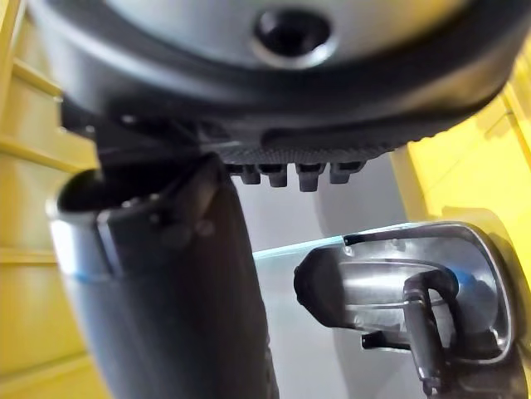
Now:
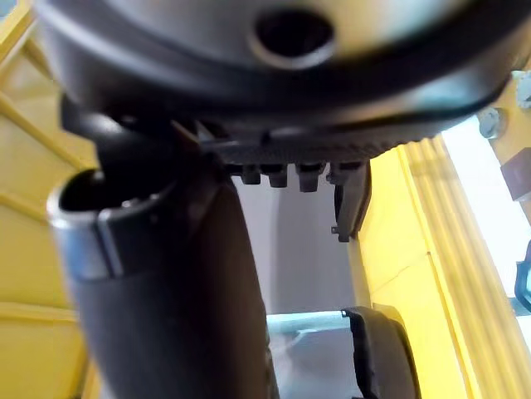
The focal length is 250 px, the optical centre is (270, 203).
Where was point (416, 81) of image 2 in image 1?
on the gripper
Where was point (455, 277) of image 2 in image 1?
out of view
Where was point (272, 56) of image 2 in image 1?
moved
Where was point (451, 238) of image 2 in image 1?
out of view
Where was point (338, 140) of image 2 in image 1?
on the gripper
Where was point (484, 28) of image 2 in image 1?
on the gripper
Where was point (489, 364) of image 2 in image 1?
out of view
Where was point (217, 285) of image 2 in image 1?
on the gripper
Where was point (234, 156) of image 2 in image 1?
on the gripper
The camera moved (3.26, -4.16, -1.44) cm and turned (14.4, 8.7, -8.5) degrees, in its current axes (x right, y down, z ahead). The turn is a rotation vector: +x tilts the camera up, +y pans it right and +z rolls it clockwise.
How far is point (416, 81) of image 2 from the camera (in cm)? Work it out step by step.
In image 1: it moves with the camera, so can't triangulate
Depth by eye ≈ 5.3 cm
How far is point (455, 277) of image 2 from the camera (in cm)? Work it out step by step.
In image 1: out of view, so can't triangulate
Depth by eye ≈ 17.5 cm
